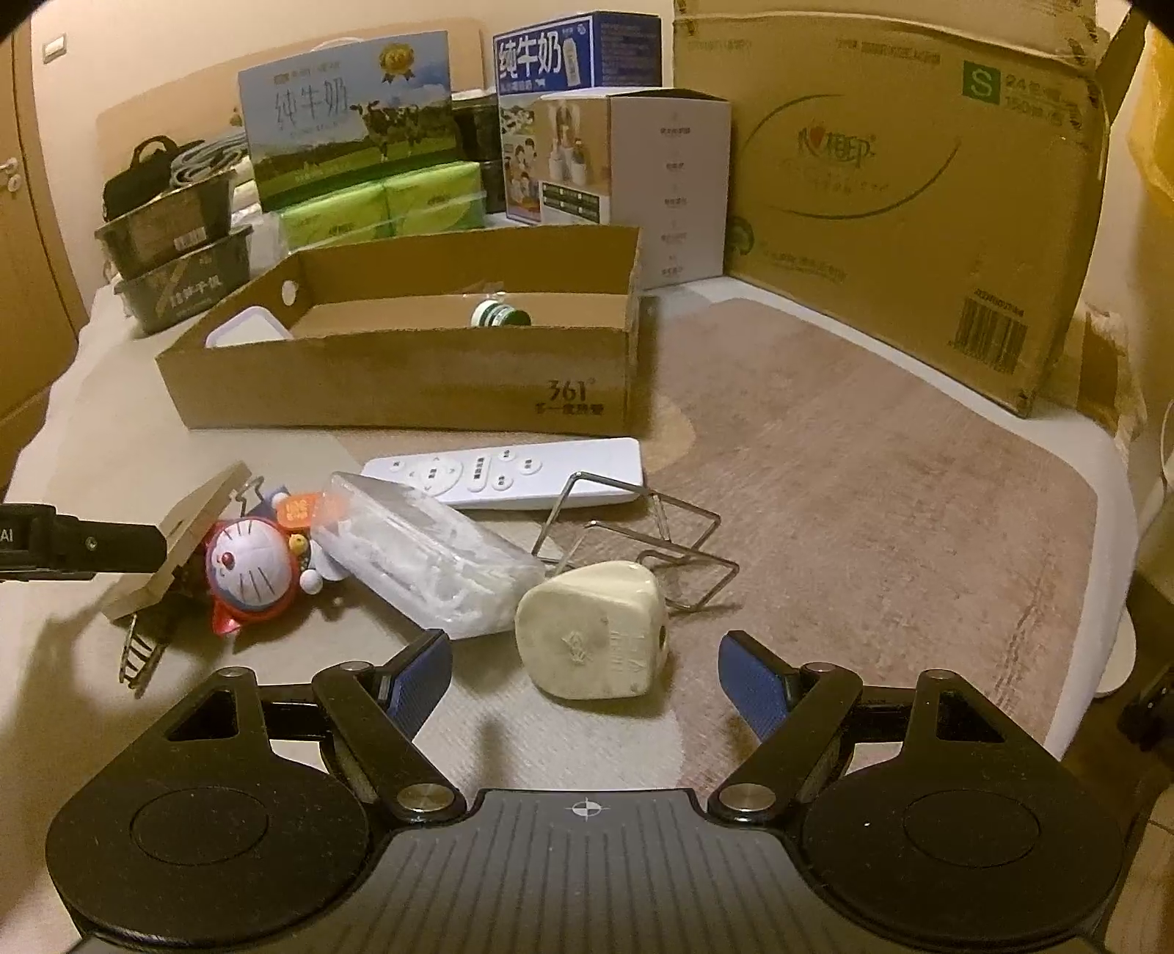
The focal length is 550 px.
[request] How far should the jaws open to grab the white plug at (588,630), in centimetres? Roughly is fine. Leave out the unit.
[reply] 5
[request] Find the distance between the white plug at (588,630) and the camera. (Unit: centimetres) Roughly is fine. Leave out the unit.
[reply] 18
